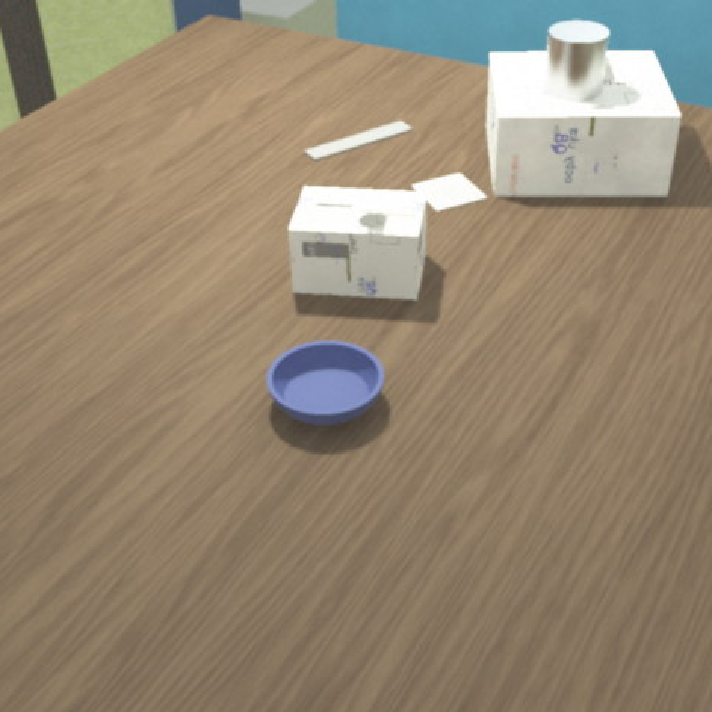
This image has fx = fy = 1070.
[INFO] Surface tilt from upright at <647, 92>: 90 deg
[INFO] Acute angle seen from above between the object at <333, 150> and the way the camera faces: 59 deg
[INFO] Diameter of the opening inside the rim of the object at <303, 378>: 75 mm
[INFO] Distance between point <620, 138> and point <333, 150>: 281 mm
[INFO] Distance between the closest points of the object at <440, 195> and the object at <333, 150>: 97 mm
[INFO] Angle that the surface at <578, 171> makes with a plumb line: 0 deg
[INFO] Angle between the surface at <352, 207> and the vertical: 88 deg
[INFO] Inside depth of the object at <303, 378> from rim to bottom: 16 mm
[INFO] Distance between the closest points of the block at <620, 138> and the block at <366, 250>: 119 mm
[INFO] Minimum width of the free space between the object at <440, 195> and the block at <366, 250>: 72 mm
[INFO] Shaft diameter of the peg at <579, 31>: 52 mm
